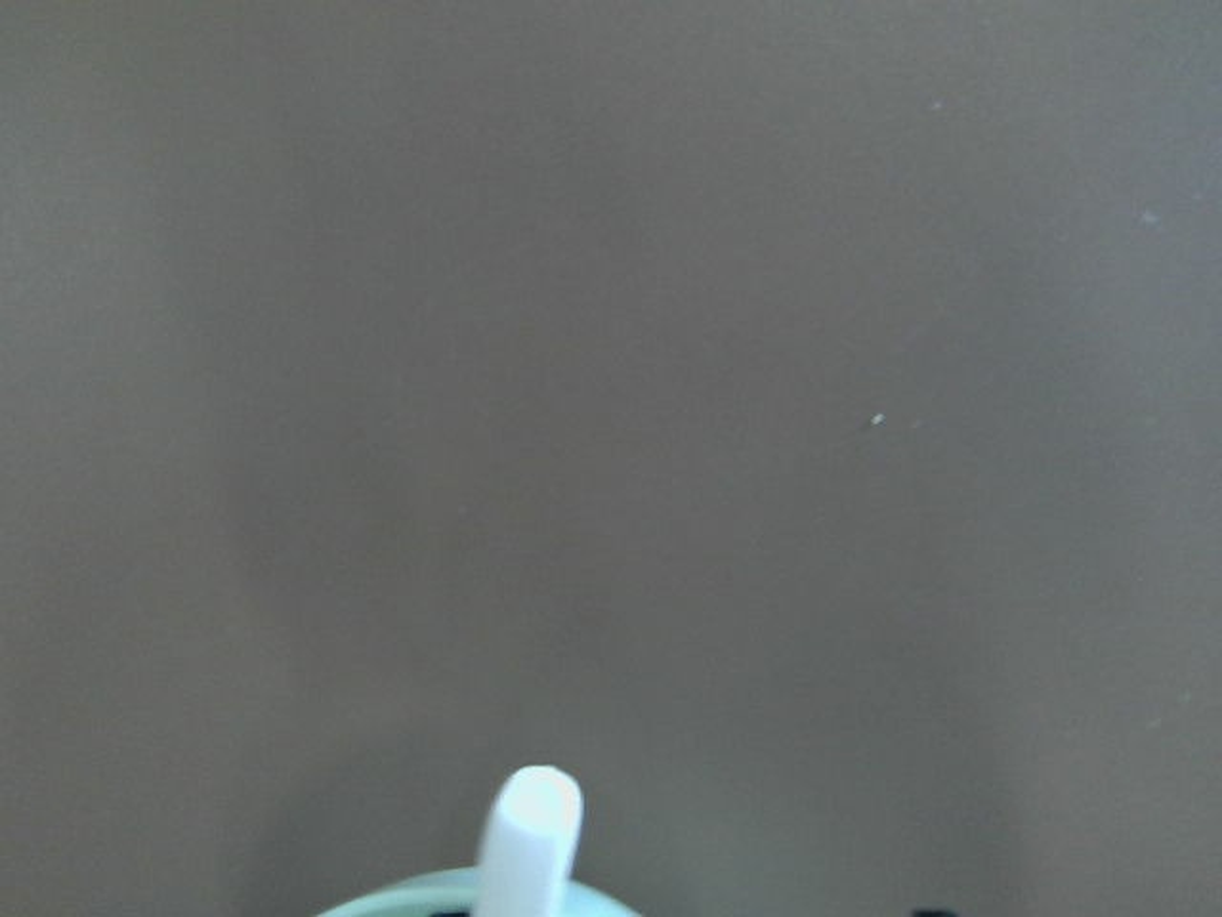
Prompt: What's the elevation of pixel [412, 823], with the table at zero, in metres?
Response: It's 0.000 m up.

